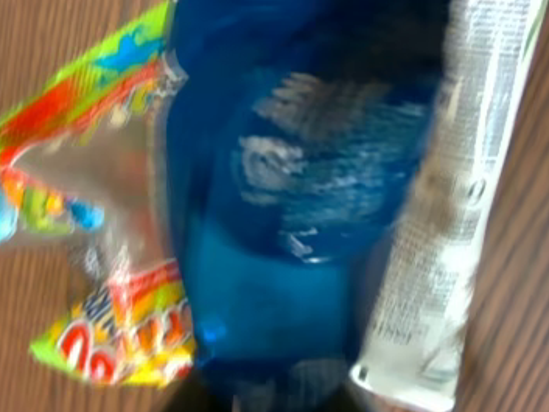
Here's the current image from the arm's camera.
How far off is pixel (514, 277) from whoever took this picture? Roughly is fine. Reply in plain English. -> That's 8 in.
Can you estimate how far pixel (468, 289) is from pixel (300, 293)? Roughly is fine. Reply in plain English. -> About 5 in apart.
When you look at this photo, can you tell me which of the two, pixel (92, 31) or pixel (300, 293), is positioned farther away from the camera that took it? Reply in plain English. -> The more distant is pixel (92, 31).
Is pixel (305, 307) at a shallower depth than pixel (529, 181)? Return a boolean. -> true
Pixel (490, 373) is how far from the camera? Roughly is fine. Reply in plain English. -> It's 8 in away.
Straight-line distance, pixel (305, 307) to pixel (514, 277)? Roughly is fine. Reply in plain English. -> Somewhere around 6 in.
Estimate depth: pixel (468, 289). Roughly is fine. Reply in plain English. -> 7 in or so.
